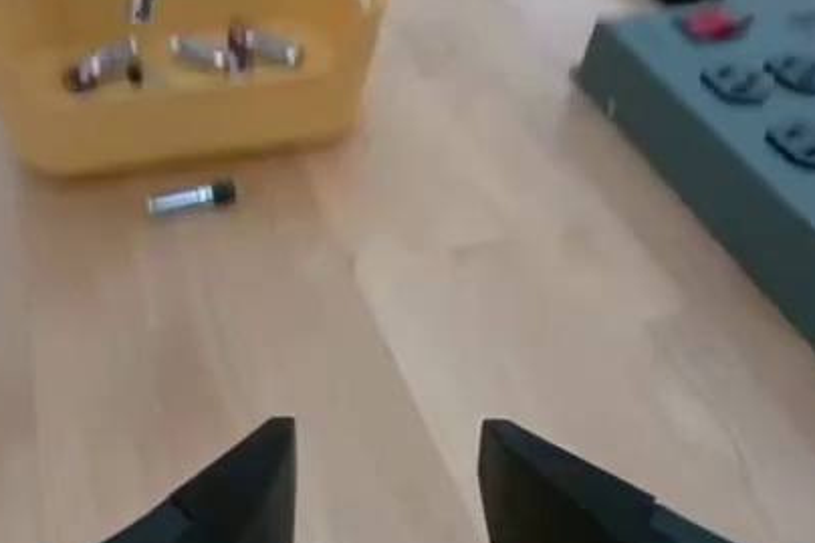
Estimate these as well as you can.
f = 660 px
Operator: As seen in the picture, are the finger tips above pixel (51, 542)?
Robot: Yes.
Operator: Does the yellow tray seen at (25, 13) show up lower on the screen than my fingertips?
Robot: No.
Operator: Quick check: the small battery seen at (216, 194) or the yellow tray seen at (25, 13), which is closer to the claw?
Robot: Looks like the small battery.
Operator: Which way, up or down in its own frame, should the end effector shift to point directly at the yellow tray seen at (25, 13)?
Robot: Move up.
